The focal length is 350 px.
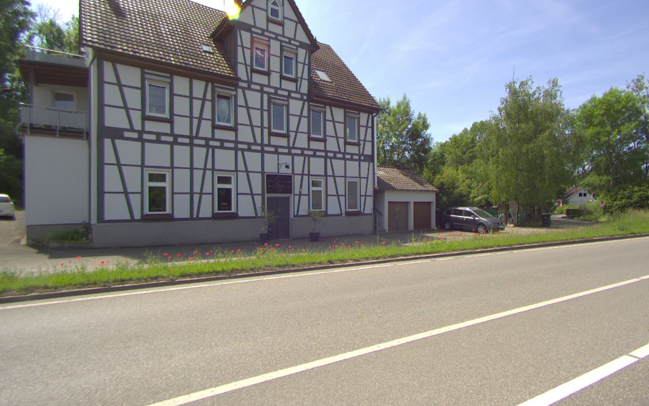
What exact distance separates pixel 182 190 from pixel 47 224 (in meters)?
5.59

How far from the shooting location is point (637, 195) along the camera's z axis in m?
33.8

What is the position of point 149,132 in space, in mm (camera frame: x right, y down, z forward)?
(-7985, -3067, 16015)

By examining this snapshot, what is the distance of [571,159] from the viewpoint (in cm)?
3213

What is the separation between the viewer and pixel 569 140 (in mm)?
31467

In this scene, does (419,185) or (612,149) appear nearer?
(419,185)

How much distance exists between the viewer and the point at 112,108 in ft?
49.8

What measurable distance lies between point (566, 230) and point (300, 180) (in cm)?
1348

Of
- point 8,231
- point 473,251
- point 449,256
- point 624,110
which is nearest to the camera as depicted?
point 449,256

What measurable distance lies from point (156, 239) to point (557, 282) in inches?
604

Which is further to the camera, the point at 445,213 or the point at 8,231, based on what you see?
the point at 445,213

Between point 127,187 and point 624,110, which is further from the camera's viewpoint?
point 624,110

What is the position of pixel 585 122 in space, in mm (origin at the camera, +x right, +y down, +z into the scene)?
(28687, -8483, 38367)

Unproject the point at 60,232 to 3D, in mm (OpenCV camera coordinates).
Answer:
(-11011, 1174, 14671)

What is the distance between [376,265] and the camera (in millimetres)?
8047

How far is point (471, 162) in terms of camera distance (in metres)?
57.0

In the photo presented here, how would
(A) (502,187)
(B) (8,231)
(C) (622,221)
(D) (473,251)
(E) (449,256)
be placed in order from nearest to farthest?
(E) (449,256) → (D) (473,251) → (B) (8,231) → (C) (622,221) → (A) (502,187)

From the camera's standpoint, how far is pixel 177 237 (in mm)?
16568

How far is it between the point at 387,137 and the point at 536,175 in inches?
514

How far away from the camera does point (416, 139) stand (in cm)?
3427

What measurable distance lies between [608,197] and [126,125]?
43.8 meters

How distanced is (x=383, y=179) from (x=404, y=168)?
546cm

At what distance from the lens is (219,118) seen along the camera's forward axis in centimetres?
1825
